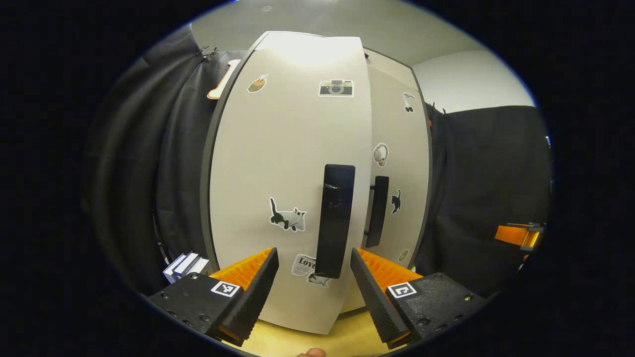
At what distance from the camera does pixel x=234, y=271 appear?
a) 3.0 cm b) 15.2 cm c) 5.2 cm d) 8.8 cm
d
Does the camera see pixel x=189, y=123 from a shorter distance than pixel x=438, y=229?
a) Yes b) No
a
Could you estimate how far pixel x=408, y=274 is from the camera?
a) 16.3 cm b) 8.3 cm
b
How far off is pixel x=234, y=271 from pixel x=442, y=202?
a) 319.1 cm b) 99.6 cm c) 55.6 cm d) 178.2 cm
b
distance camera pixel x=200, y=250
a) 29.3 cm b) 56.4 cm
b
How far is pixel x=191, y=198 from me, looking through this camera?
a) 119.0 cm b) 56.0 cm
b
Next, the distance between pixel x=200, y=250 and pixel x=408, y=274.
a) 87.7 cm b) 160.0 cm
a
